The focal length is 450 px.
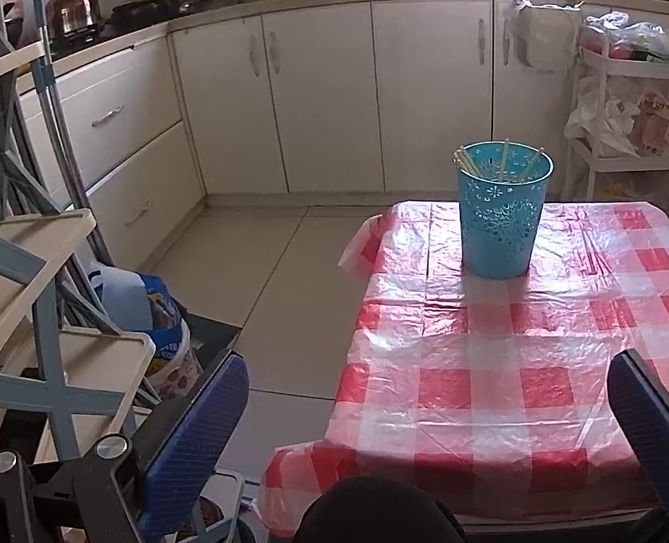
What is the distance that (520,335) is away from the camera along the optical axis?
53.3 centimetres

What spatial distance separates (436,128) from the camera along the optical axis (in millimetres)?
1433

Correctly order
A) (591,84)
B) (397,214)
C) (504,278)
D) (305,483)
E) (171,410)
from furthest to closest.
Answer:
(591,84), (397,214), (504,278), (305,483), (171,410)

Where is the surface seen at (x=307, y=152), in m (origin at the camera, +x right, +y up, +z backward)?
(-0.109, 0.441, -1.629)

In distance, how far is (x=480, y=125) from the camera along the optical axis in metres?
1.381

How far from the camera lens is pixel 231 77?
1.513m

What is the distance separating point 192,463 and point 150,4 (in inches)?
78.37

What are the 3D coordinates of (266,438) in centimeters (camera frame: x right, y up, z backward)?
(-16.9, -38.7, -98.4)

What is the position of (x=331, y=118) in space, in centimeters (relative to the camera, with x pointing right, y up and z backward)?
(-2.0, 53.7, -151.4)

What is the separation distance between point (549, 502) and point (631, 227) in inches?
21.05

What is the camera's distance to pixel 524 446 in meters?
0.401

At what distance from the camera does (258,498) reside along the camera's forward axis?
1.644 feet

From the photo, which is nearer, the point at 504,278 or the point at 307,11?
the point at 504,278

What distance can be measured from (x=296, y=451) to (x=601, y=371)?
373 millimetres

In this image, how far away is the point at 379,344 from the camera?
56.0cm

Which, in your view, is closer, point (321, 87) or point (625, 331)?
point (625, 331)

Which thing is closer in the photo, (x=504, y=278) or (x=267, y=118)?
(x=504, y=278)

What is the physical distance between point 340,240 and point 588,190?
0.837 m

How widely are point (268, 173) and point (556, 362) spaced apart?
4.739 feet

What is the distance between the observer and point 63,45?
125.1 centimetres

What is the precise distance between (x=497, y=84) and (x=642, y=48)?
1.657 ft

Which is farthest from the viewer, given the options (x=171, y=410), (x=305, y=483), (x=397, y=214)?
(x=397, y=214)

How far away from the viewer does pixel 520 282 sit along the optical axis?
61.3 centimetres
